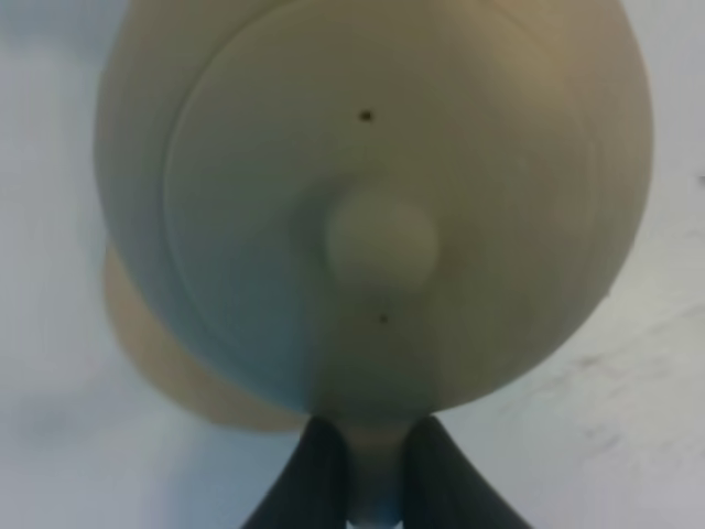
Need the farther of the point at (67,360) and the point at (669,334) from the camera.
The point at (67,360)
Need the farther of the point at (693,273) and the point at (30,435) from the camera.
The point at (30,435)
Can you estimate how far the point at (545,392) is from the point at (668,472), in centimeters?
Roughly 5.9 centimetres
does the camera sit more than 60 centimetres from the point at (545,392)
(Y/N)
N
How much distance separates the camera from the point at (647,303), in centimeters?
Roughly 25.0 centimetres
